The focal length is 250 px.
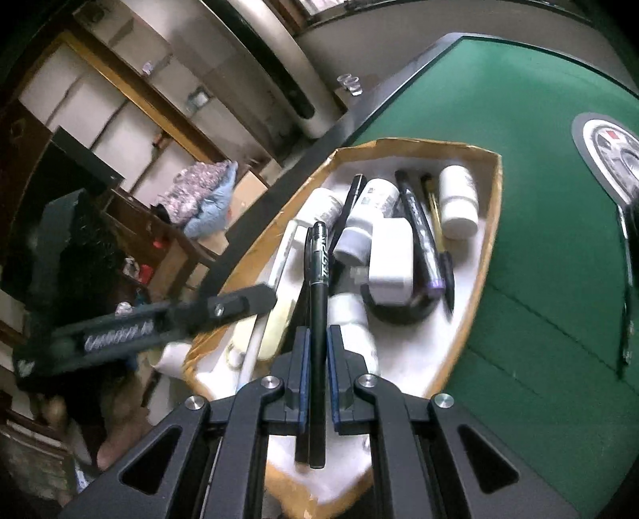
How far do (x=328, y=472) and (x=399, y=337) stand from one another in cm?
11.4

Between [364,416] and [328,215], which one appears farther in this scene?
[328,215]

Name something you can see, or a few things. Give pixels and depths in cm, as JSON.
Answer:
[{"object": "black pen", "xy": [320, 276], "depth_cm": 13.6}, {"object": "white adapter", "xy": [390, 264], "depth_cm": 13.6}]

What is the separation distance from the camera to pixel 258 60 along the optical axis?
1152mm

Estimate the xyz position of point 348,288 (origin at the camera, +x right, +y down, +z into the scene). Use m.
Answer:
(0.024, 0.016, 0.198)

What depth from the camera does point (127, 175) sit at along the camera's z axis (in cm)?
124.3

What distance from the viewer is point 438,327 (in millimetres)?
153

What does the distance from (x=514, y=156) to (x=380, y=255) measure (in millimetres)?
206

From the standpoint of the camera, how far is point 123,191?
1.229 m

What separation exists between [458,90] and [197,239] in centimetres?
144.5

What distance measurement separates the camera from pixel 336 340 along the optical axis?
0.107 metres

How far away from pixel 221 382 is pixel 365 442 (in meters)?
0.153

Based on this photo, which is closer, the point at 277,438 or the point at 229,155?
the point at 277,438

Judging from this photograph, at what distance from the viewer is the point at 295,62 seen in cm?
121.4

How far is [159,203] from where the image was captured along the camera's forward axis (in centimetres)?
125.5

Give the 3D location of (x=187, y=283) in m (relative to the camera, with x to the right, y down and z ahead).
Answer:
(-0.620, 0.070, 1.050)

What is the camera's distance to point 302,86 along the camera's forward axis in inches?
53.11

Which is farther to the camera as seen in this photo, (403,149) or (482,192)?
(403,149)
